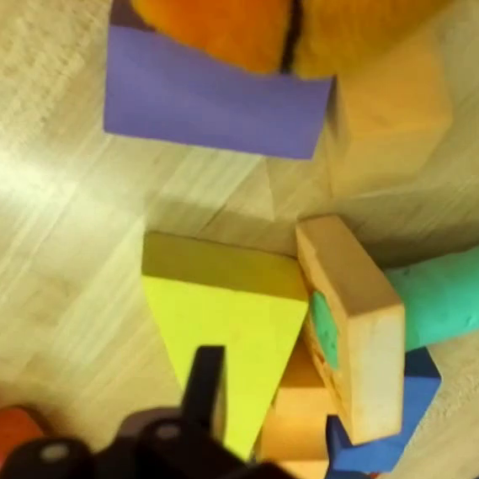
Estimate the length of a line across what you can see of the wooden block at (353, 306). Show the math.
True size ≈ 9.5 cm
Opposite edges: (345, 224), (367, 441)
Apparent size = sqrt((367 - 345)^2 + (441 - 224)^2) = 218 px
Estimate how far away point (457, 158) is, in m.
0.282
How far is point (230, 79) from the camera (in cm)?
20.7
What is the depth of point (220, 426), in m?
0.140
